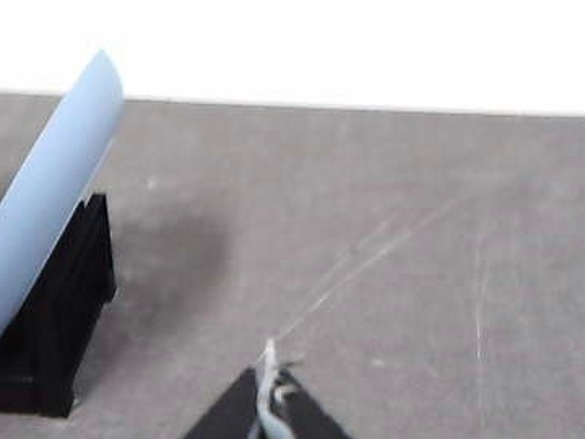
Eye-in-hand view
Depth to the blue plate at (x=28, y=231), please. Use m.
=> 0.314
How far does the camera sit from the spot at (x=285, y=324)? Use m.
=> 0.479
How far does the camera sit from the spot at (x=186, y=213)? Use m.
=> 0.593
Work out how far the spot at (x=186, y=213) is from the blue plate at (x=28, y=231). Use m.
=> 0.280
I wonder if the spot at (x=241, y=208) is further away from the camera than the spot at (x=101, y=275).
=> yes
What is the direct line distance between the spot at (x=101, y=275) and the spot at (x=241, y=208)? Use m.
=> 0.159
